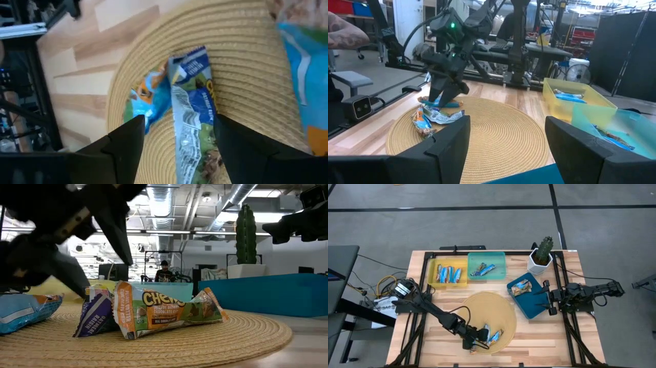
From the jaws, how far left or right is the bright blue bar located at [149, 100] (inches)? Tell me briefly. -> Should be 1.0 inches to the left.
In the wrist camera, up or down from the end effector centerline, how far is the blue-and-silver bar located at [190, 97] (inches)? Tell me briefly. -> Should be 0.4 inches up.
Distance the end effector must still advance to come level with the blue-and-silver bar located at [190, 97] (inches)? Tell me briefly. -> The blue-and-silver bar located at [190, 97] is 0.8 inches ahead.
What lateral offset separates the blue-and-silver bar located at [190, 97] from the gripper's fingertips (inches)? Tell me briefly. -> Around 0.4 inches to the right.
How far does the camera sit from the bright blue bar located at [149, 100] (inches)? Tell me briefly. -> I'd say 6.0 inches.
